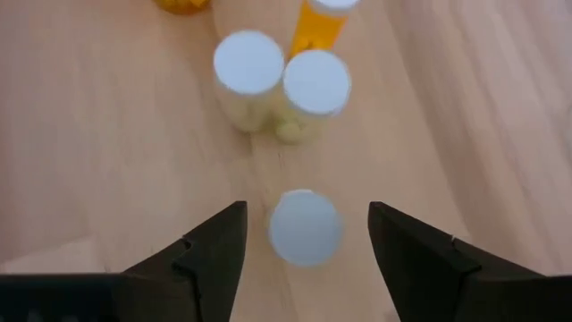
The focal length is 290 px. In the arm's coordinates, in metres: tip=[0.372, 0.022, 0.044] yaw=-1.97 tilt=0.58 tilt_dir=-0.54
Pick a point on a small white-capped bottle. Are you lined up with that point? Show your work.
Small white-capped bottle: pixel (307, 226)
Going straight down, the gripper lands at: (312, 211)
Gap right in the image ≈ -0.003 m
Gap up in the image ≈ -0.006 m
Image right, in the arm's axes = (cos(yaw), sin(yaw)) = (cos(-1.97), sin(-1.97)) = (-0.389, -0.921)
Image up, in the arm's axes = (-sin(yaw), cos(yaw)) = (0.921, -0.389)
Move = gap right * image right + gap up * image up = -0.003 * (-0.389, -0.921) + (-0.006) * (0.921, -0.389) = (-0.004, 0.005) m
New position = tip + move = (0.372, 0.022) + (-0.004, 0.005) = (0.368, 0.027) m
Length of the move = sqrt((-0.004)^2 + 0.005^2) = 0.006 m
Lined up (within 0.02 m)? 0.006 < 0.02, so yes
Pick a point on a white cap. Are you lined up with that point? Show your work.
White cap: pixel (248, 56)
Going straight down, the gripper lands at: (312, 211)
Gap right in the image ≈ -0.024 m
Gap up in the image ≈ 0.058 m
Image right, in the arm's axes = (cos(yaw), sin(yaw)) = (cos(-1.97), sin(-1.97)) = (-0.389, -0.921)
Image up, in the arm's axes = (-sin(yaw), cos(yaw)) = (0.921, -0.389)
Move = gap right * image right + gap up * image up = -0.024 * (-0.389, -0.921) + 0.058 * (0.921, -0.389) = (0.063, 0.000) m
New position = tip + move = (0.372, 0.022) + (0.063, 0.000) = (0.435, 0.022) m
Length of the move = sqrt(0.063^2 + 0.000^2) = 0.063 m
Lined up (within 0.02 m)? 0.063 >= 0.02, so no
